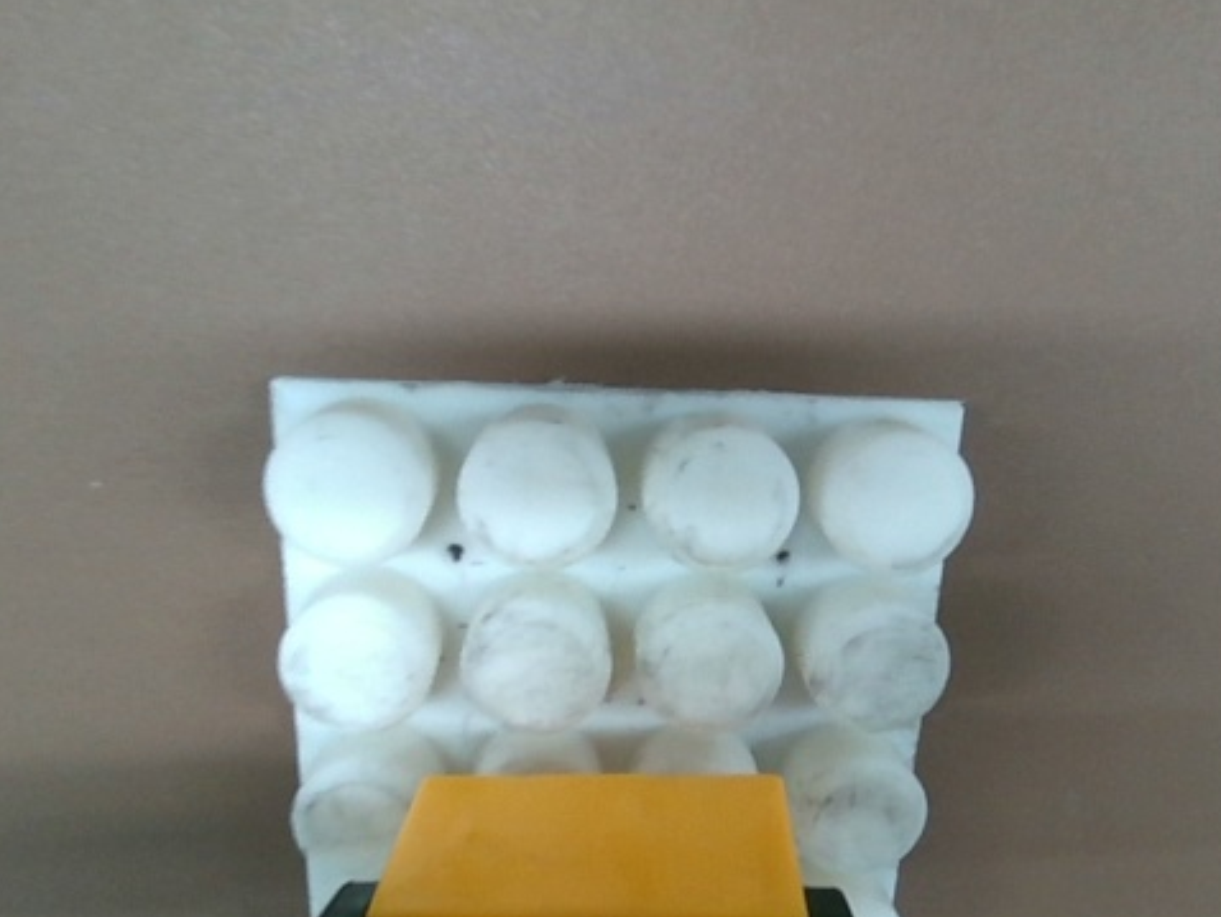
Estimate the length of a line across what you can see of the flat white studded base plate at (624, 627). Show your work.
Actual size ≈ 12.5 cm
Edge pixels: (276, 660), (941, 693)
Size in the image = √((941 - 276)² + (693 - 660)²) = 666 px
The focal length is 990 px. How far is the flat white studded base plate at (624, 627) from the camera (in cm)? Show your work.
Depth = focal length · actual size / size in the image = 990 · 12.5 / 666 = 18.6 cm
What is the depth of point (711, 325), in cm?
19.0
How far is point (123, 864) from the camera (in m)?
0.213
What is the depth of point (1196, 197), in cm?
19.0
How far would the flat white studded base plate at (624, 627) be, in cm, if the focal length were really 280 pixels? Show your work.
Depth = focal length · actual size / size in the image = 280 · 12.5 / 666 = 5.3 cm
